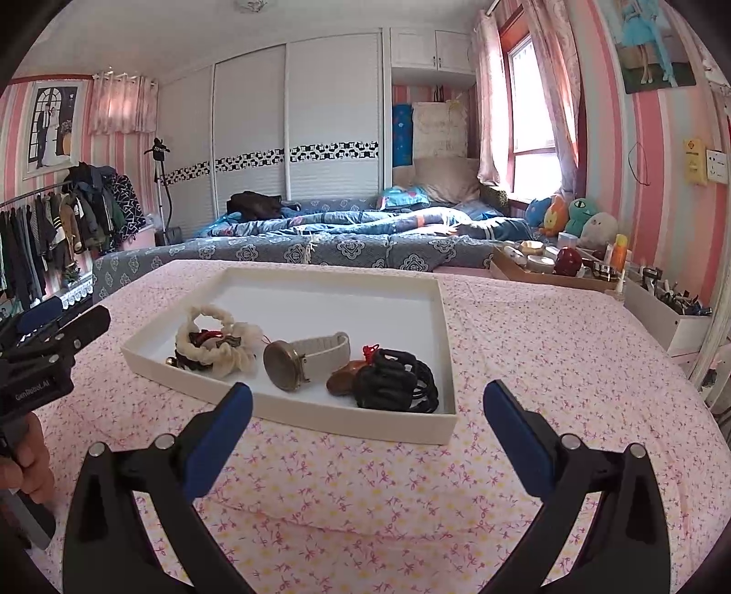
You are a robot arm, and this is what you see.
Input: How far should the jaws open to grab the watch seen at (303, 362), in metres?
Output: Approx. 0.038 m
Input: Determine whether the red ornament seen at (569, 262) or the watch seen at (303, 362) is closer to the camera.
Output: The watch
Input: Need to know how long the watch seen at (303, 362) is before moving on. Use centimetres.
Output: Approx. 7.7 cm
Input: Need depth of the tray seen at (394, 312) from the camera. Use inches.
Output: Approx. 14.2 in
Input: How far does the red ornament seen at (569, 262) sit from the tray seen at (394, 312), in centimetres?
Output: Approx. 48.1 cm
